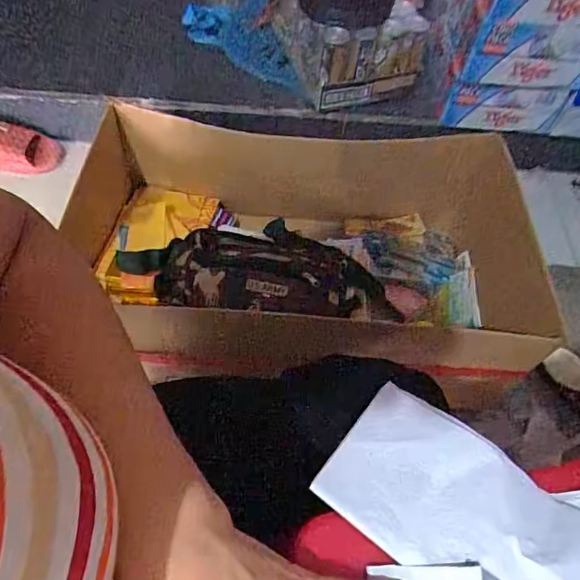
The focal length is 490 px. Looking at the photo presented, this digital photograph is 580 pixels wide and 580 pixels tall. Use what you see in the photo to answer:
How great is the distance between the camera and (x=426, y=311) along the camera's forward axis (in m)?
0.910

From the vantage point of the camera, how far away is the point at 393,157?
0.877 metres

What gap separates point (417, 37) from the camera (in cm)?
97.5

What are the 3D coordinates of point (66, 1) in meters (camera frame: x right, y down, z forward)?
(-0.621, -0.802, 1.379)

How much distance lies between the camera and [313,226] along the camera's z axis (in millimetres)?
1063

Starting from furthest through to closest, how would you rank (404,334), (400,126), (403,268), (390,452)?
(400,126) → (403,268) → (404,334) → (390,452)

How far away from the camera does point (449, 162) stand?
885mm

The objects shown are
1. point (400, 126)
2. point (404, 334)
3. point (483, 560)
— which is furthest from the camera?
point (400, 126)

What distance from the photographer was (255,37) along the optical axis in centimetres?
113.0

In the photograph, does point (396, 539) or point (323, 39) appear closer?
point (396, 539)

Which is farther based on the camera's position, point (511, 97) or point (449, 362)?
point (511, 97)

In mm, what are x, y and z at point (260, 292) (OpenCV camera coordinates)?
(-40, 4, 675)

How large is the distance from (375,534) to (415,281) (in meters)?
0.710

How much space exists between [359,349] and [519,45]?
66.0 cm

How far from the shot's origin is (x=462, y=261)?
940 mm

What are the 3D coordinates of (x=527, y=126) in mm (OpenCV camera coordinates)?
(507, -348, 1055)

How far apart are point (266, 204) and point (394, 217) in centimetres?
26.6

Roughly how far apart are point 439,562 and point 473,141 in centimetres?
74.9

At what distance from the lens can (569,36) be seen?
2.887ft

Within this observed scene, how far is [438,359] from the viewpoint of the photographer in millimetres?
669

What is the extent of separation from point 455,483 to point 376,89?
0.939 m

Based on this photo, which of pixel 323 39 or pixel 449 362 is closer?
pixel 449 362

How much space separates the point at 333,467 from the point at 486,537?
90 mm
